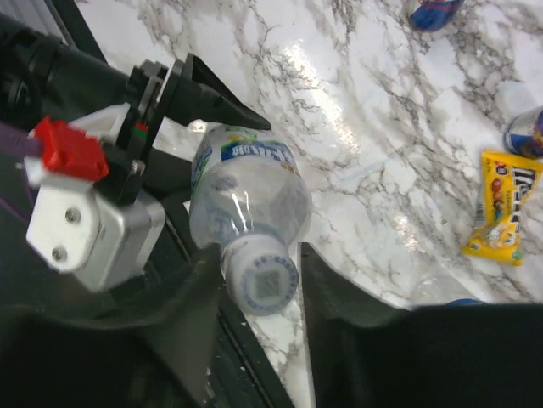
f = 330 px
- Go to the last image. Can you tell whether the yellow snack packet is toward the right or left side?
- Right.
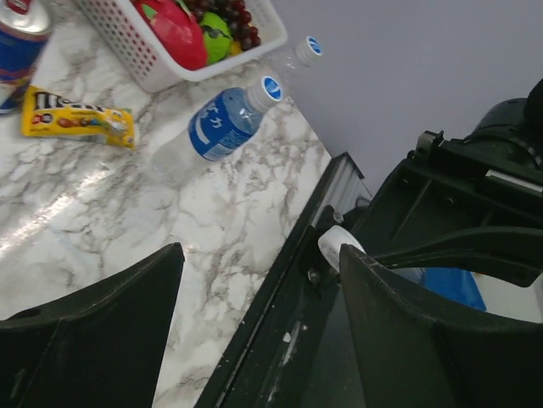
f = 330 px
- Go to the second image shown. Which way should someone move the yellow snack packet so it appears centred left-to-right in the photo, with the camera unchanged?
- Right.
